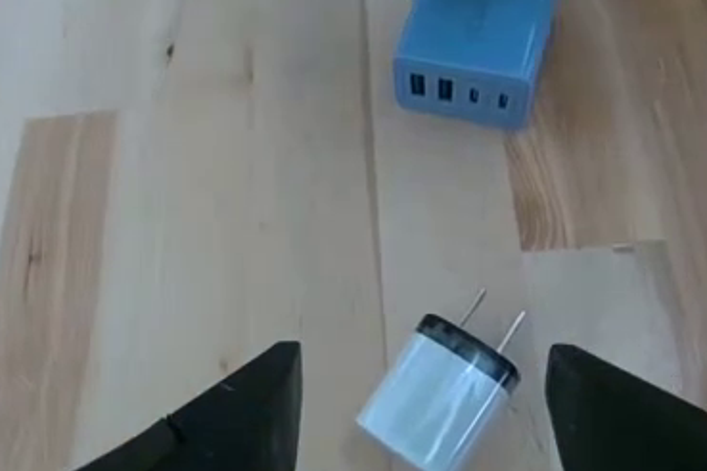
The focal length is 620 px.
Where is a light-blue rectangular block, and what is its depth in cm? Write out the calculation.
Position in the image: (470, 52)
Edge pixels: (413, 9), (544, 44)
Size in the image = sqrt((544 - 413)^2 + (44 - 9)^2) = 136 px
Physical size ≈ 4.3 cm
Distance = focal length * physical size / size in the image = 620 * 4.3 / 136 = 19.6 cm
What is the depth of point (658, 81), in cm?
21.0
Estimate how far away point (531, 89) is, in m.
0.189
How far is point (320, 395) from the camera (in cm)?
18.2
